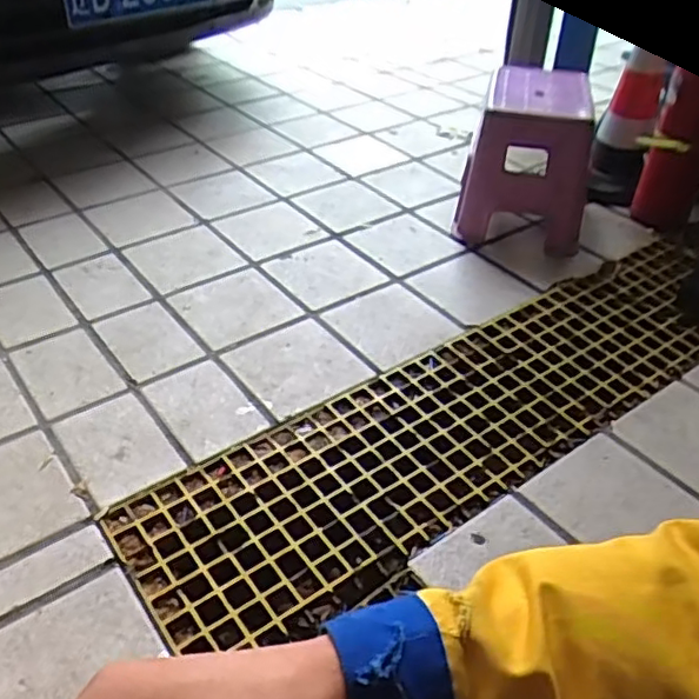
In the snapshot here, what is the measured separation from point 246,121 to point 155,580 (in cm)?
166.6

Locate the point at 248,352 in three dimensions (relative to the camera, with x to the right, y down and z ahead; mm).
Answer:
(-179, 5, 1237)

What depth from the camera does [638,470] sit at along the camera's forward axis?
3.476 feet

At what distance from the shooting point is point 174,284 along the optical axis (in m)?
1.433

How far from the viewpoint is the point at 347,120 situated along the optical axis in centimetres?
218.0

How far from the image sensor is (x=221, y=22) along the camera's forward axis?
245.0cm

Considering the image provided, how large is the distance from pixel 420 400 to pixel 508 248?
1.727ft

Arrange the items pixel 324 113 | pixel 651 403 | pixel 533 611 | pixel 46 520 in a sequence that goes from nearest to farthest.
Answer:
1. pixel 533 611
2. pixel 46 520
3. pixel 651 403
4. pixel 324 113

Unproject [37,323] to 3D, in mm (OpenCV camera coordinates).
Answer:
(-589, -50, 1310)

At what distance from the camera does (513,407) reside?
1.144 meters

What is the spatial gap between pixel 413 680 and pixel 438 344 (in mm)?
995

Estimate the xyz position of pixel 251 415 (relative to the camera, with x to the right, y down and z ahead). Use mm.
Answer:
(-157, 107, 1114)

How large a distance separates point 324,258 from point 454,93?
3.239 feet

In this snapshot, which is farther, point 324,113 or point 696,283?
point 324,113

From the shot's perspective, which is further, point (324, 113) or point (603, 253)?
point (324, 113)

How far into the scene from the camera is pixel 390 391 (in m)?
1.173

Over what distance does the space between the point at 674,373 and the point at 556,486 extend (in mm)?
383

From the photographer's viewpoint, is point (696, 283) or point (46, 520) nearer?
point (46, 520)

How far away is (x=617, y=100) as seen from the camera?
159.6cm

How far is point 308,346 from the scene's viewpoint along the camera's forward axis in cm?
126.2

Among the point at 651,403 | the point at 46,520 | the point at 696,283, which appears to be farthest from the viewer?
the point at 696,283

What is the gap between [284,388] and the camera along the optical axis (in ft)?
3.825

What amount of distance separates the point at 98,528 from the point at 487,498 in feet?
1.787
